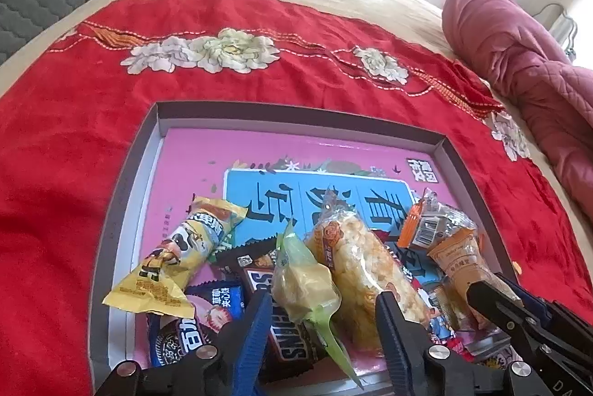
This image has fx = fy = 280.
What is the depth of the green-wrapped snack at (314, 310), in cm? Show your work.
True span ≈ 2.6 cm
Edges: (297, 324), (339, 292)
Span in the image = √((339 − 297)² + (324 − 292)²) = 53 px
Distance = focal length × true span / span in the image = 280 × 2.6 / 53 = 13.7 cm
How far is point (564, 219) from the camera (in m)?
0.343
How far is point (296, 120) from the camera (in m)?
0.243
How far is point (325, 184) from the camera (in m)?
0.231
